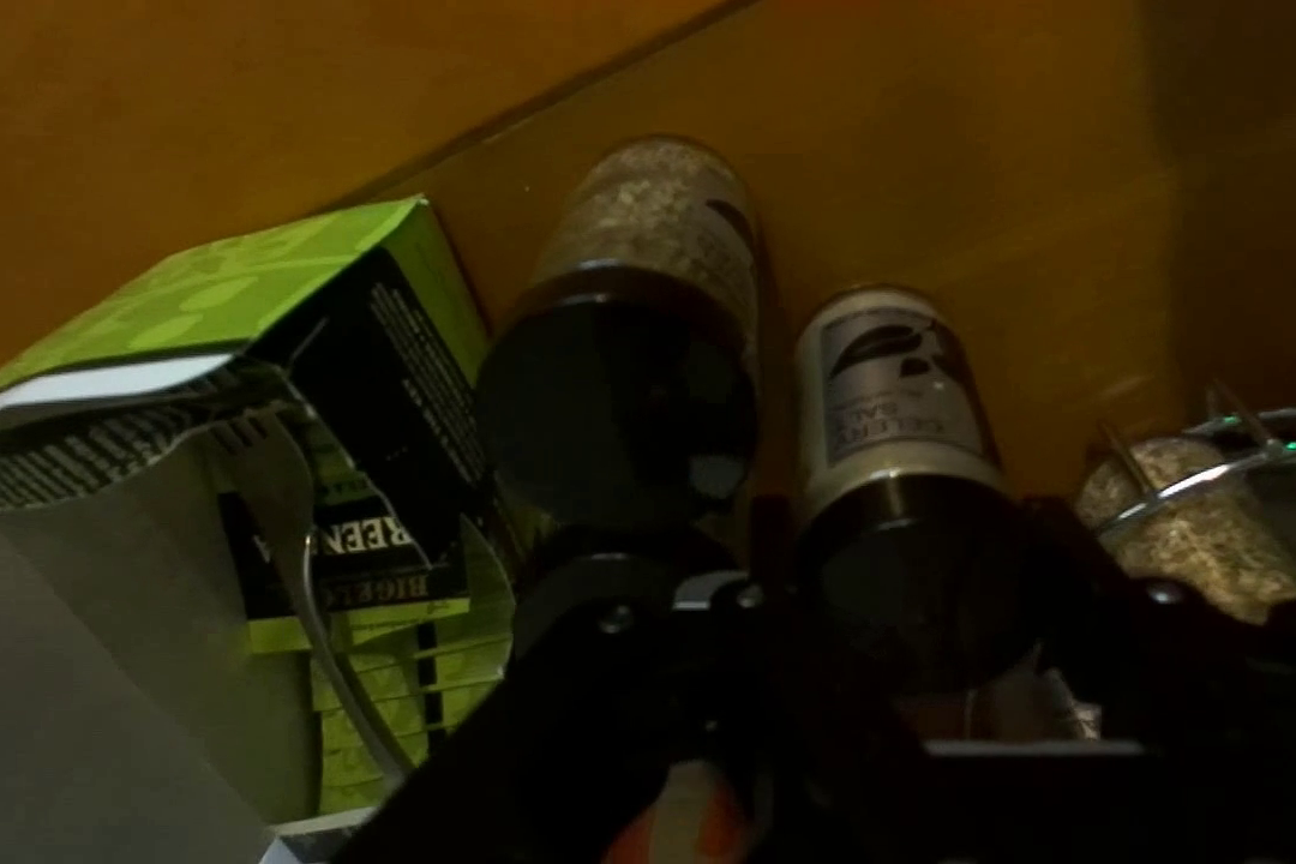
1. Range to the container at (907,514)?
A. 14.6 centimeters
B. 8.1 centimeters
A. 14.6 centimeters
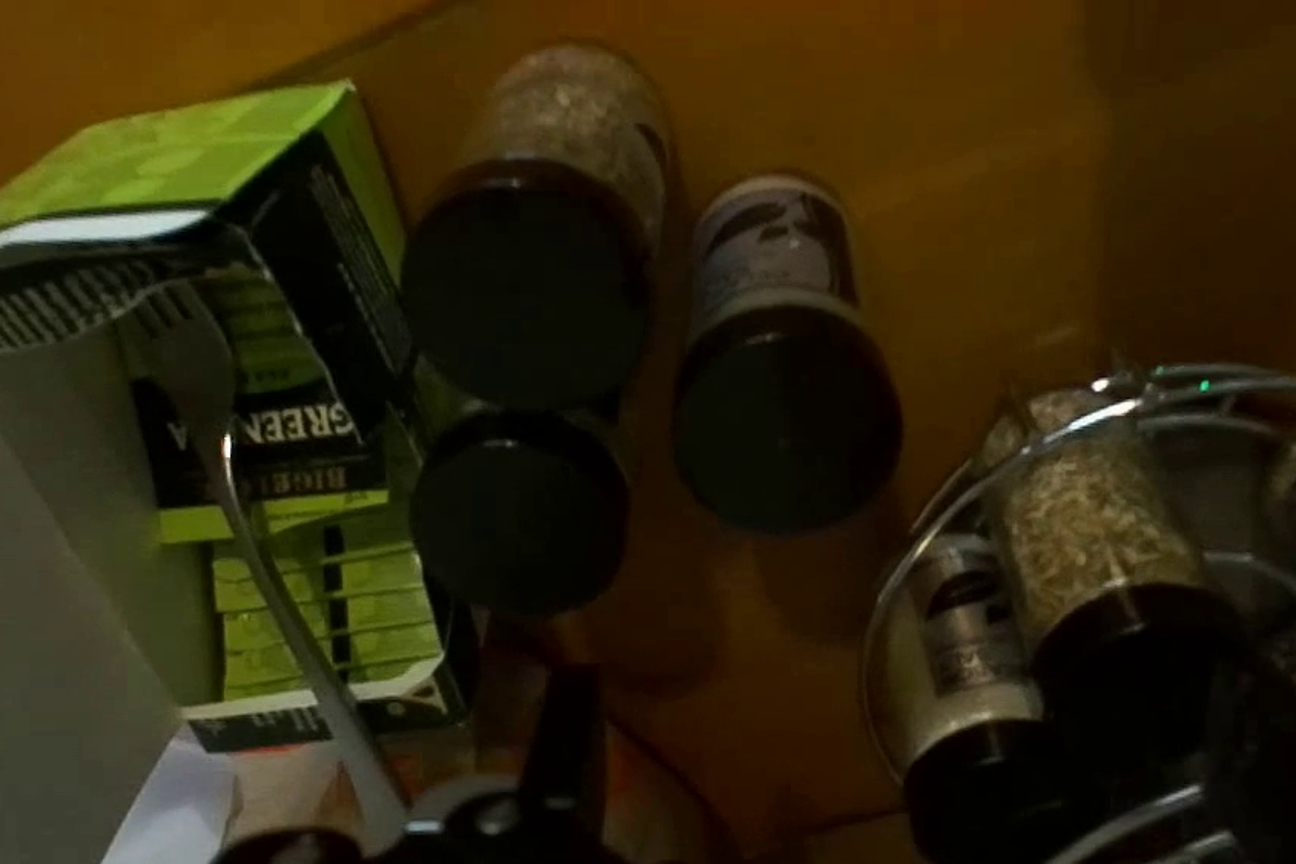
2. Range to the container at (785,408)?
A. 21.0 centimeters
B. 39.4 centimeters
A. 21.0 centimeters
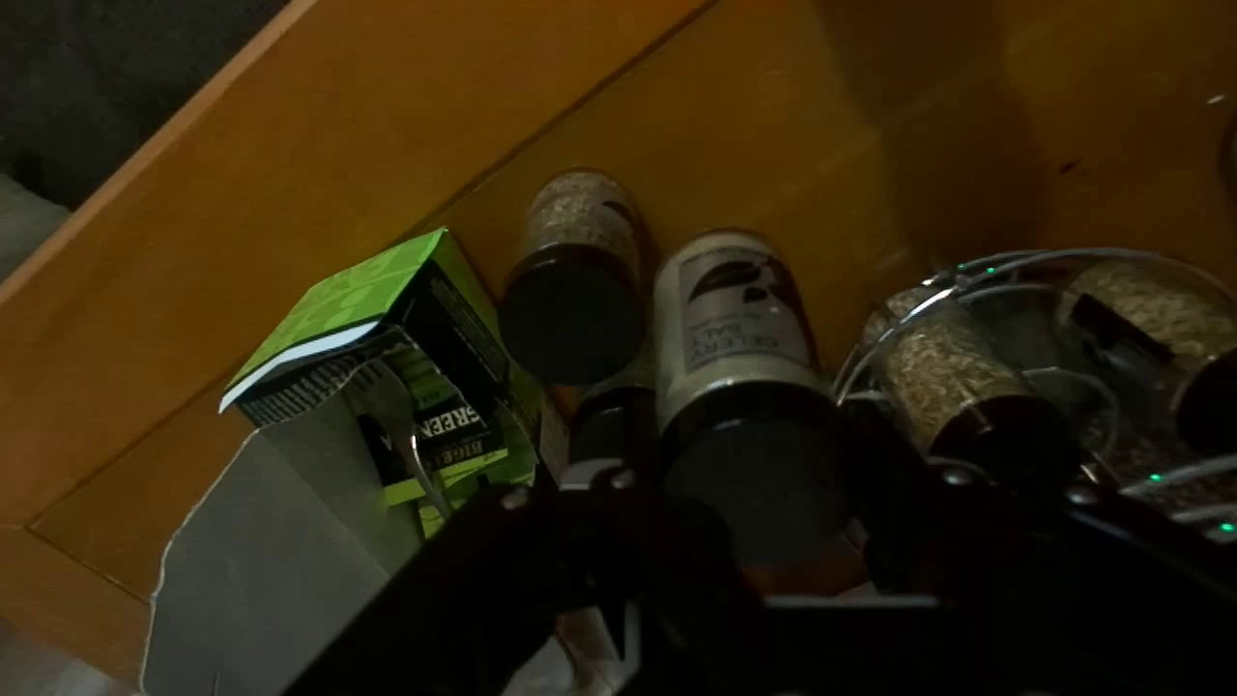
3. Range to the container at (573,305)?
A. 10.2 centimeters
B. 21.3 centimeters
B. 21.3 centimeters
